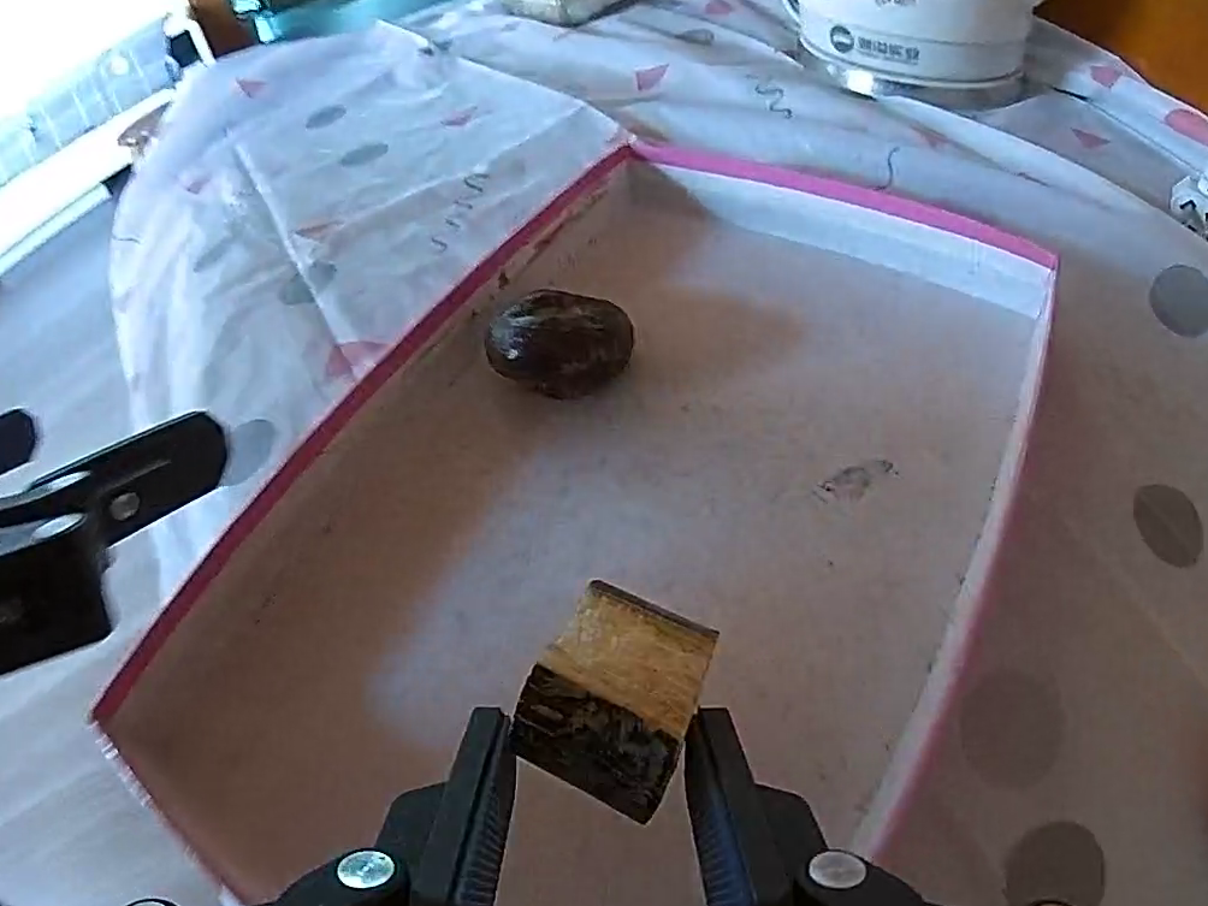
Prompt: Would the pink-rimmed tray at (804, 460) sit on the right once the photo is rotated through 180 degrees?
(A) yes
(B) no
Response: (B) no

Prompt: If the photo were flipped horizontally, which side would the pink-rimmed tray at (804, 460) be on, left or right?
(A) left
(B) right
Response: (A) left

